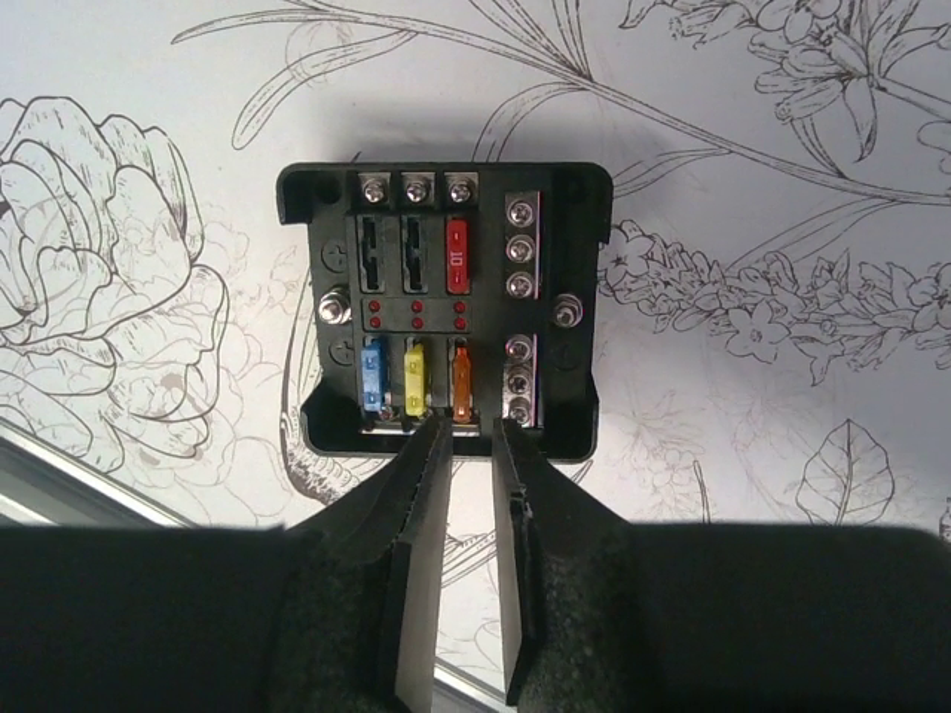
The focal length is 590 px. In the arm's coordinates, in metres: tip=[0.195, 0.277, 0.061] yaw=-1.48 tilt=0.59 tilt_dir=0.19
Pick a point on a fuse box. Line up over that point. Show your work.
Fuse box: pixel (446, 314)
Where the gripper would land: (467, 395)
Offset right in the image: about -0.006 m
Offset up in the image: about 0.024 m
Image right, in the arm's axes = (cos(yaw), sin(yaw)) = (cos(-1.48), sin(-1.48)) = (0.091, -0.996)
Image up, in the arm's axes = (-sin(yaw), cos(yaw)) = (0.996, 0.091)
Move = offset right * image right + offset up * image up = -0.006 * (0.091, -0.996) + 0.024 * (0.996, 0.091) = (0.023, 0.008) m
New position = tip + move = (0.195, 0.277) + (0.023, 0.008) = (0.218, 0.285) m
Distance to move = sqrt(0.023^2 + 0.008^2) = 0.024 m
Already lined up (within 0.02 m)? 0.024 >= 0.02, so no
